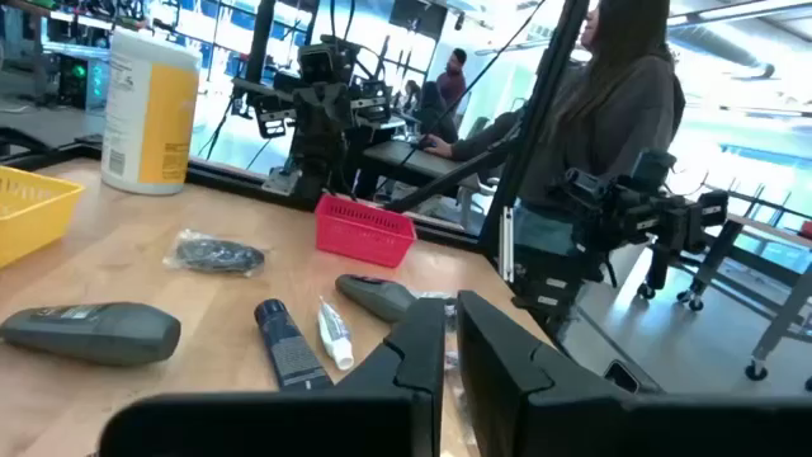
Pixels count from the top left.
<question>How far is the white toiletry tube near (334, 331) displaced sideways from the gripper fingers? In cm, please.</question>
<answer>Close to 8.2 centimetres to the left.</answer>
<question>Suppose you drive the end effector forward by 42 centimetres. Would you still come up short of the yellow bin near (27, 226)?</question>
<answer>no</answer>
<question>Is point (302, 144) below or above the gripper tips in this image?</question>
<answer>Point (302, 144) appears above the gripper tips in the image.</answer>
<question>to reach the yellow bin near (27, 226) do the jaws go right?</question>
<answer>no</answer>
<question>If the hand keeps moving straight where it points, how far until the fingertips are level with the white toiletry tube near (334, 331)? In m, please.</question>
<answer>About 0.237 metres, forward only.</answer>
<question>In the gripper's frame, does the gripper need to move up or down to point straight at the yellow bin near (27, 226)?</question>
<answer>Move down.</answer>
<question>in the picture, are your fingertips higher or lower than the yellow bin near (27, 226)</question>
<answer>The fingertips are lower in the picture.</answer>
